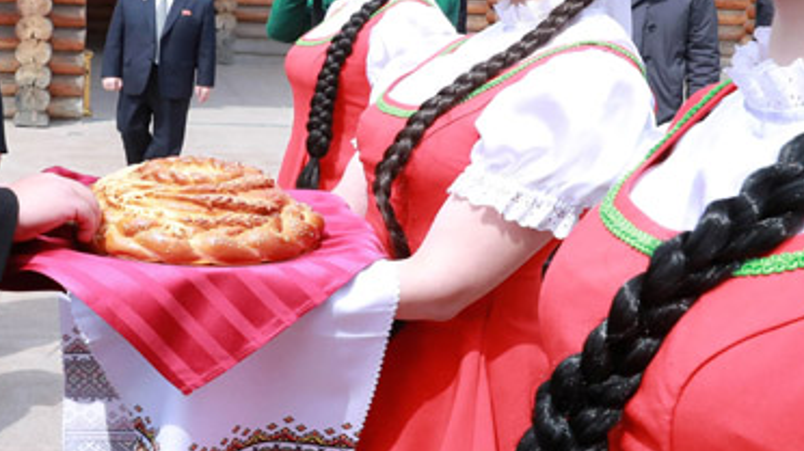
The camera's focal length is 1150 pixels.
Q1. Need the braided bread's length.
a: 0.5 m b: 0.3 m
A1. b

Q2. Looking at this photo, what's the depth of the braided bread?
a: 0.8 m b: 1.4 m
A2. b

